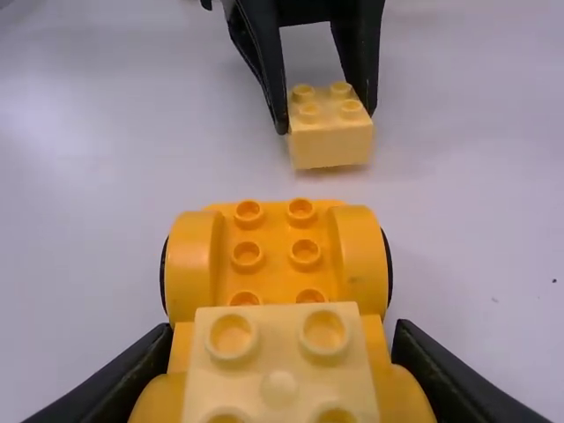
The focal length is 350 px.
gap fingertips the pale yellow brick located at <279, 365>: 3.4 cm
